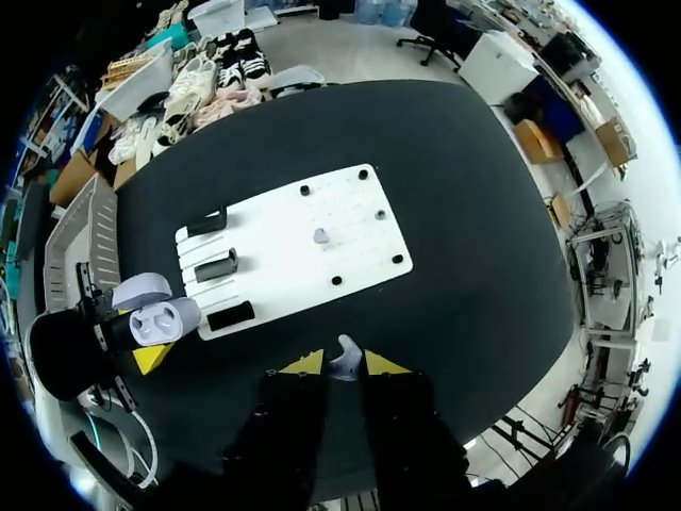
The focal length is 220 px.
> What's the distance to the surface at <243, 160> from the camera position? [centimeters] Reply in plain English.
The depth of the surface at <243, 160> is 28.3 cm.
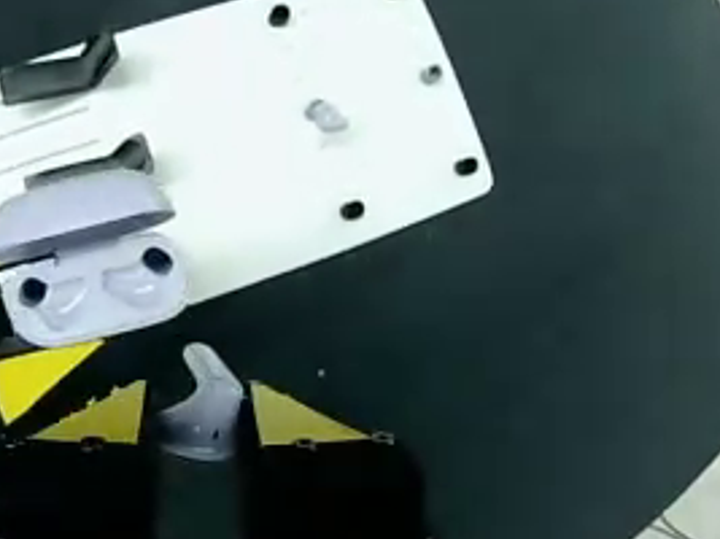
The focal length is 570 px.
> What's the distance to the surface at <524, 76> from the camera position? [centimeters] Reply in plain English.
The depth of the surface at <524, 76> is 37.6 cm.
